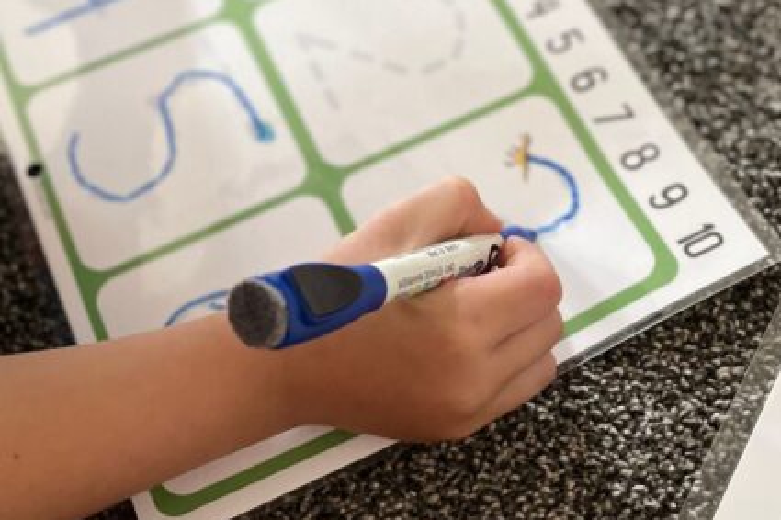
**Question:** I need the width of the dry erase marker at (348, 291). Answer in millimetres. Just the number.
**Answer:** 17

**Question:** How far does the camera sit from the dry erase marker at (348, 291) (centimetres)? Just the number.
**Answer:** 55.2

